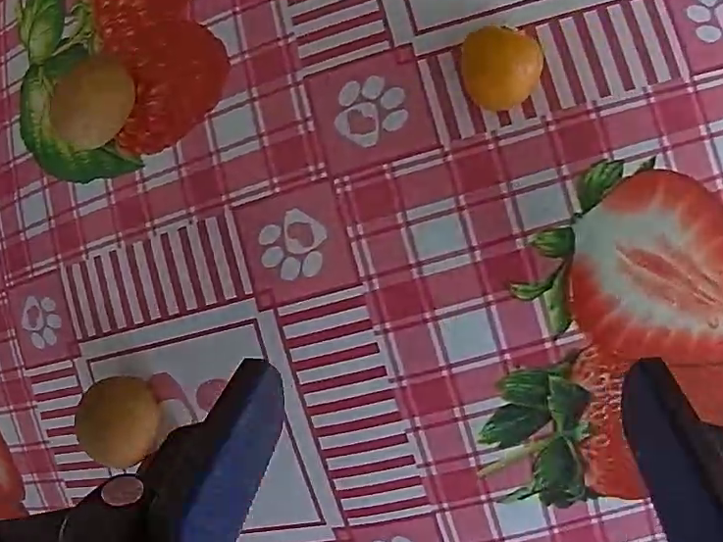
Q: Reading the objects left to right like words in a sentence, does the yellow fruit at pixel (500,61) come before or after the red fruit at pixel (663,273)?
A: Before
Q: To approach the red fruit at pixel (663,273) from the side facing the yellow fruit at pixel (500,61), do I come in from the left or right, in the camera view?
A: Left
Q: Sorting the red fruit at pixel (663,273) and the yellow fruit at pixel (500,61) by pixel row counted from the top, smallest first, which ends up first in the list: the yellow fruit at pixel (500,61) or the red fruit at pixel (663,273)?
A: The yellow fruit
